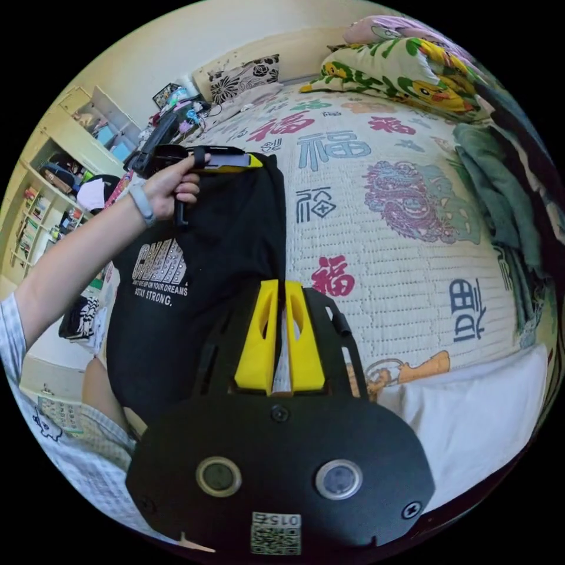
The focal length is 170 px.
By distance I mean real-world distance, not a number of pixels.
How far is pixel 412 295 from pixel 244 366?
0.151 metres

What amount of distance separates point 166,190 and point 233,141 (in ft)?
1.175

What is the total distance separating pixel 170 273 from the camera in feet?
0.828

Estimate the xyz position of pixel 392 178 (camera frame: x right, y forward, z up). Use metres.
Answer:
(0.149, 0.170, 0.148)

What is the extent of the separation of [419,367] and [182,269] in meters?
0.331

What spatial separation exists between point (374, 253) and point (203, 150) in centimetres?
28.0

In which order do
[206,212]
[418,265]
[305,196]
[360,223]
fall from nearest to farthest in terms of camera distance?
1. [418,265]
2. [360,223]
3. [305,196]
4. [206,212]

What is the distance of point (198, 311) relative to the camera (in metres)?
0.206

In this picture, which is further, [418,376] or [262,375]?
[418,376]

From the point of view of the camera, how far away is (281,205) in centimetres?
20.9

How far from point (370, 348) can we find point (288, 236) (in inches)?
5.88

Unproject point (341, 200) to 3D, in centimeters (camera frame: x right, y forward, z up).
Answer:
(7.2, 18.3, 10.7)

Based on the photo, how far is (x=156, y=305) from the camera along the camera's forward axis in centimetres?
24.2

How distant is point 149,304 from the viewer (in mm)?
252

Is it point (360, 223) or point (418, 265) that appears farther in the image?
point (360, 223)

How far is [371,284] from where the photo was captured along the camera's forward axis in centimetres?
14.3

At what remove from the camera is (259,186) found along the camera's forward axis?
22.2cm

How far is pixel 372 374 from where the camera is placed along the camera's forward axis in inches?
4.66

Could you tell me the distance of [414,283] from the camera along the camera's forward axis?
0.128 m

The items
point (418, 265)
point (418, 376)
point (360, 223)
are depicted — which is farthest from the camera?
point (360, 223)

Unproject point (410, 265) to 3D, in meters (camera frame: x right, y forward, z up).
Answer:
(0.125, 0.134, 0.021)

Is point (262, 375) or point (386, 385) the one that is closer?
point (262, 375)
